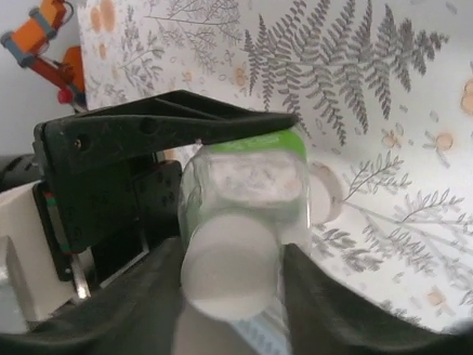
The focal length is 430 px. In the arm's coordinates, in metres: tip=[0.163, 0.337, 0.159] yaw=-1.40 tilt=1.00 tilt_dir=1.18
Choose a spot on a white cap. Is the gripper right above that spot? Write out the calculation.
White cap: at (230, 271)
Where the gripper would land: (445, 167)
Offset right in the picture ≈ 0.011 m, after correcting for the viewing angle (in raw pixels, the point is left of the landing spot)
Offset up in the picture ≈ -0.001 m
Picture right, in the arm's axes = (cos(yaw), sin(yaw)) = (cos(-1.40), sin(-1.40)) = (0.170, -0.985)
Picture up, in the arm's axes = (-sin(yaw), cos(yaw)) = (0.985, 0.170)
Move = offset right × picture right + offset up × picture up = 0.011 × (0.170, -0.985) + (-0.001) × (0.985, 0.170) = (0.001, -0.011) m
New position = tip + move = (0.163, 0.337) + (0.001, -0.011) = (0.164, 0.326) m
Distance to move = √(0.001² + (-0.011)²) = 0.011 m
Lined up (within 0.02 m)? 0.011 < 0.02, so yes
